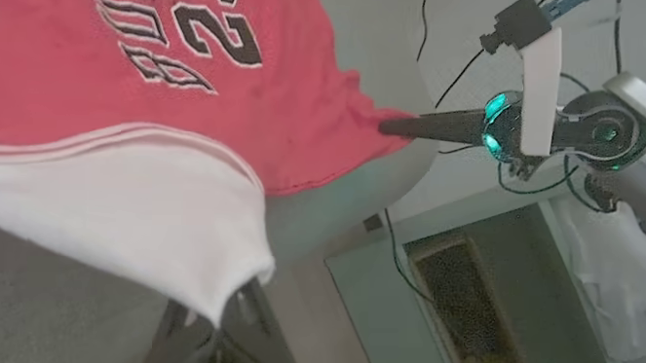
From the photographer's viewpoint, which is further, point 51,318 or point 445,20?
point 445,20

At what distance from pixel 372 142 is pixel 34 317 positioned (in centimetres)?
30.5

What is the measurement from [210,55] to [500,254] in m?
0.838

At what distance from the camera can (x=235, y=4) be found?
1.152ft

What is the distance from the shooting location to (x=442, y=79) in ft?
3.581

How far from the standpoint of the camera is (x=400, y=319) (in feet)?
3.561

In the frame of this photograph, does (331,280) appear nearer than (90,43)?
No

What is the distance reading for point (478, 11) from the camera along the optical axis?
3.451ft

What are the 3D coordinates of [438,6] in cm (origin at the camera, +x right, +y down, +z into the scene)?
(23.3, -36.2, 109.2)

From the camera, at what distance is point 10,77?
0.172 meters

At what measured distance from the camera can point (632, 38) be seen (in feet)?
3.136

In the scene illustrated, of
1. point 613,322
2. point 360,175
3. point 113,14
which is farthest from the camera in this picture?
point 613,322

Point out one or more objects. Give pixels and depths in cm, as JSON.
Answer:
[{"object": "red jersey", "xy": [29, 86], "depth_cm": 17.7}]

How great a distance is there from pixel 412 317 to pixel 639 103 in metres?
0.756

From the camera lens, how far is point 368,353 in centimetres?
112.6

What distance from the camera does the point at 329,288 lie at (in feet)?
3.578

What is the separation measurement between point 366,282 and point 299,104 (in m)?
0.778

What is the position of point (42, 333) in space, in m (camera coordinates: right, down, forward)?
(-0.126, 0.069, 0.192)
